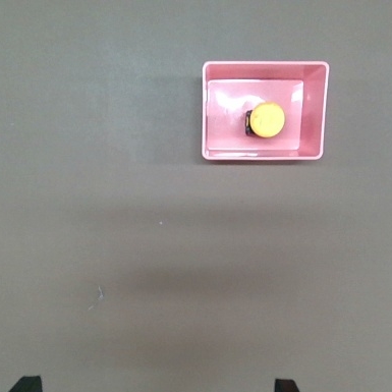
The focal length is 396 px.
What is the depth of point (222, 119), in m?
0.523
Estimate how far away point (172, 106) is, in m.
0.520
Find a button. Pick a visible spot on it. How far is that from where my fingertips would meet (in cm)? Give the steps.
Where the fingertips would meet: at (162, 389), depth ≈ 16.4 cm
Button: at (267, 119), depth ≈ 44.1 cm
Ahead = object depth - fingertip depth = 44.1 - 16.4 = 27.7 cm
Right of the fingertips ≈ 10.0 cm
Down from the fingertips ≈ -20.2 cm
Straight-line distance = √(ahead² + right² + down²) = √(27.7² + 10.0² + (-20.2)²) = 35.7 cm
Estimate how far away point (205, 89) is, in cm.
45.8
